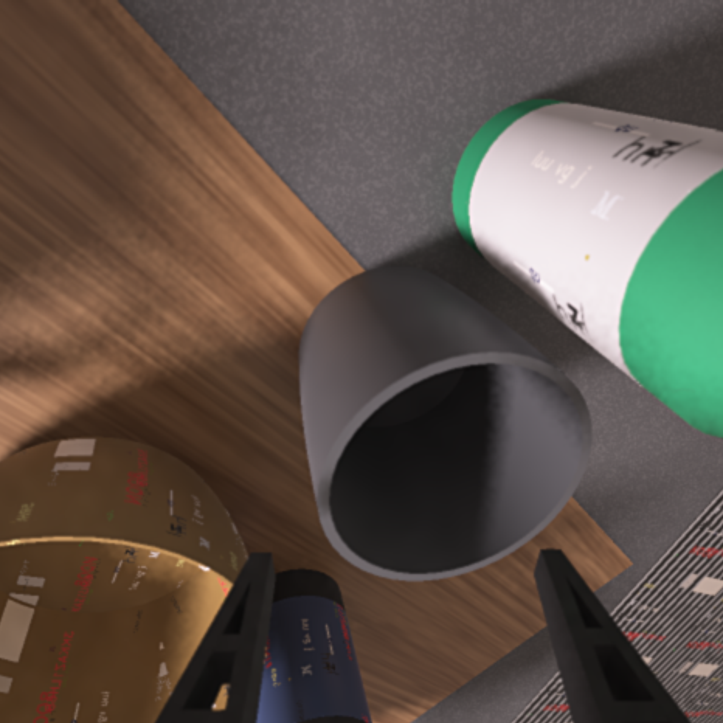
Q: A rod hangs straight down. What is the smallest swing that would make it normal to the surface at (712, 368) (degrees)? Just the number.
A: 65
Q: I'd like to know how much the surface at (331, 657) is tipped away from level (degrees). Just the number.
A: 90
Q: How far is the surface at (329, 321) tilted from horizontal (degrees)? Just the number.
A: 85
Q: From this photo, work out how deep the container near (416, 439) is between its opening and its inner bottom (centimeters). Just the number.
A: 6.8
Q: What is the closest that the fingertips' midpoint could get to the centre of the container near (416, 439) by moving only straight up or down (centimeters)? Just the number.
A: 2.2
